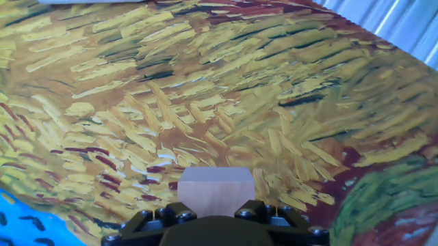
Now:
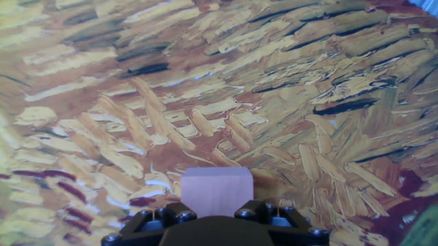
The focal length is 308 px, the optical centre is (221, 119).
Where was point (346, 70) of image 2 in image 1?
[302, 74]
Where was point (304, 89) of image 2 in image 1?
[272, 88]
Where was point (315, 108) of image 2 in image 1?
[280, 102]
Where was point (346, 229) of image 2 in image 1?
[302, 190]
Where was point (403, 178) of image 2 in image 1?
[345, 153]
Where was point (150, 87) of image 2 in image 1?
[160, 88]
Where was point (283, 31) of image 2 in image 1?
[256, 45]
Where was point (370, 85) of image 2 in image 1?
[320, 84]
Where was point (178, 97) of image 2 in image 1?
[180, 95]
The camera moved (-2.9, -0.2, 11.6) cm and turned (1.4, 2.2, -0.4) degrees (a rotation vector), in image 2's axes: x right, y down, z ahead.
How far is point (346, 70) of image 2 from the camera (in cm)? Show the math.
Match in image 1: (302, 74)
Lens distortion: small
With the camera's turn undone = (302, 74) rotated by (-1.4, -2.2, 0.4) degrees = (290, 83)
Shift in x = 290 - 346 = -56 px
Pixels from centre = 290 - 221 = 69 px
Depth = (focal length * move right - pixels from centre * move ahead) / shift = (308 * (-2.9) - 69 * 11.6) / (-56) = (-893.2 - 800.4) / (-56) = -1693.6 / (-56) = 30.2 cm
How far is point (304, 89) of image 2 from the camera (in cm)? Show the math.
Match in image 1: (272, 88)
Lens distortion: small
With the camera's turn undone = (272, 88) rotated by (-1.4, -2.2, 0.4) degrees = (260, 96)
Shift in x = 260 - 304 = -44 px
Pixels from centre = 260 - 221 = 39 px
Depth = (focal length * move right - pixels from centre * move ahead) / shift = (308 * (-2.9) - 39 * 11.6) / (-44) = (-893.2 - 452.4) / (-44) = -1345.6 / (-44) = 30.6 cm
